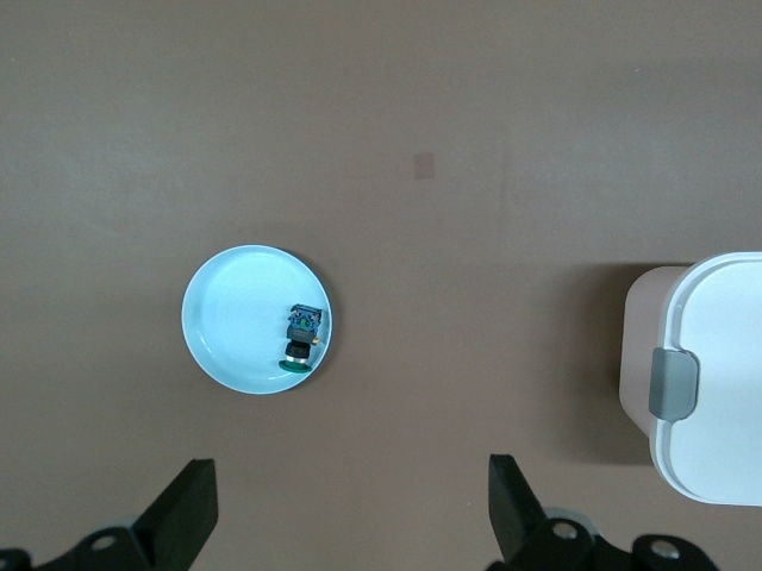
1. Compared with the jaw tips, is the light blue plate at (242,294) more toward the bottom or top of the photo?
top
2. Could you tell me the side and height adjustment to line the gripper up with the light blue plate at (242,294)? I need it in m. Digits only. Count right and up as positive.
(-0.166, +0.022)
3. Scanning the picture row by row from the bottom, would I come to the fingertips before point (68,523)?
no
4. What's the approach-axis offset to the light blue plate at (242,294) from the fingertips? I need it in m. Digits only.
0.408
